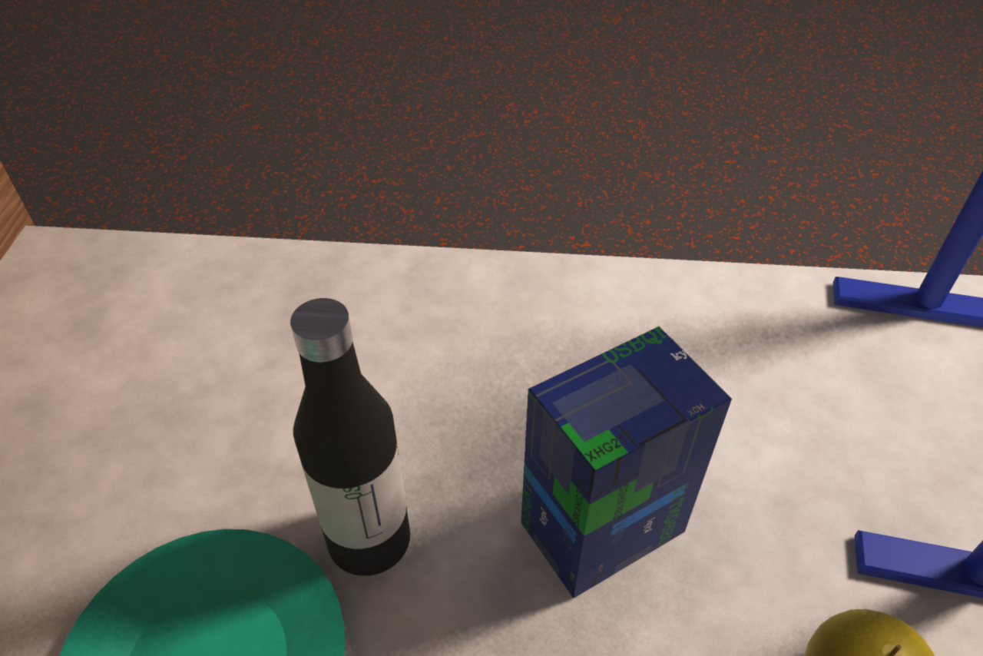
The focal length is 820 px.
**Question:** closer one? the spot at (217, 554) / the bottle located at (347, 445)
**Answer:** bottle located at (347, 445)

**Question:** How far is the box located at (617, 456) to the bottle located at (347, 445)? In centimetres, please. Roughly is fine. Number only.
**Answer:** 15

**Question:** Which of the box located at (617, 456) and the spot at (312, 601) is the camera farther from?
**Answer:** spot at (312, 601)

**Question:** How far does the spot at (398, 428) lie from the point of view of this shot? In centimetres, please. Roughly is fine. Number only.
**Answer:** 66

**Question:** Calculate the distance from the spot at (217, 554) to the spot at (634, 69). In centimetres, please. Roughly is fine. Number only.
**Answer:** 193

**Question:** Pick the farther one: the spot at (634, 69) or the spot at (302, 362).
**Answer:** spot at (634, 69)

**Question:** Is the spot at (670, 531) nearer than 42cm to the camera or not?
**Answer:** no

